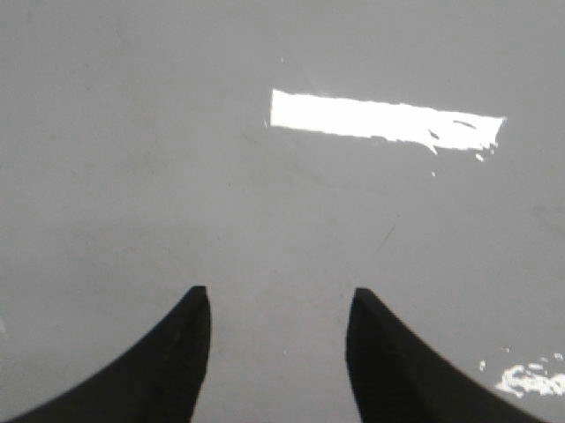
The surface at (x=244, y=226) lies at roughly 233 millimeters from the camera.
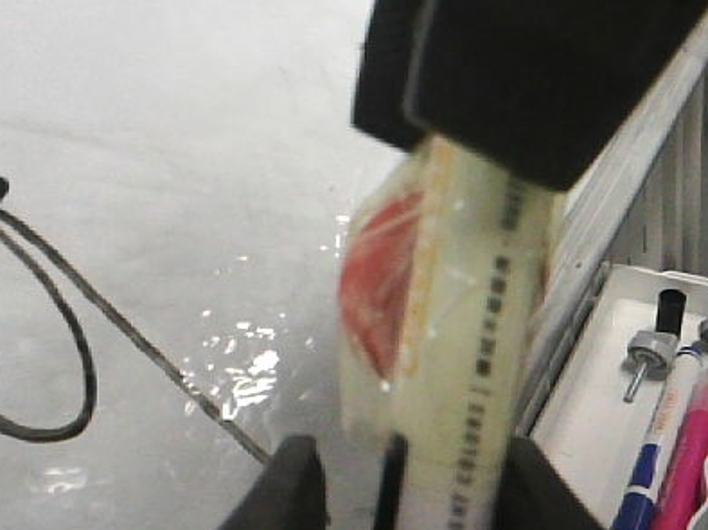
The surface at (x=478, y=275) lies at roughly 106 millimeters from the camera.
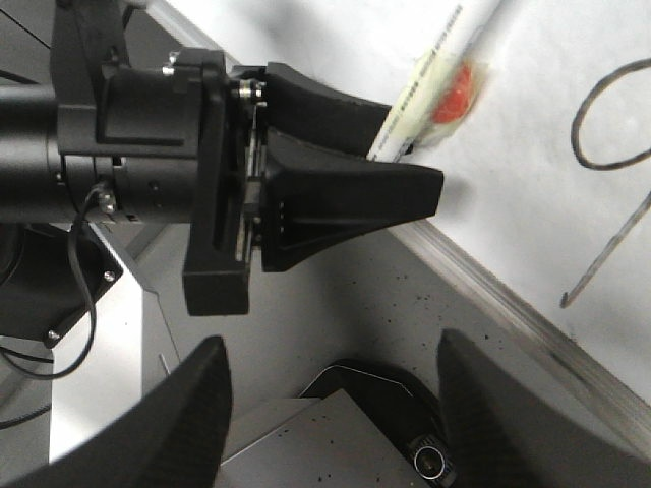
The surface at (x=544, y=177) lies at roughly 202 millimeters from the camera.
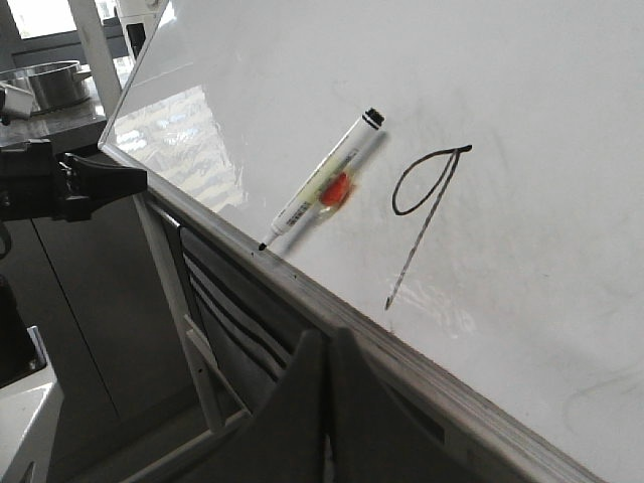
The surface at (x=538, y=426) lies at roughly 226 millimeters from the camera.
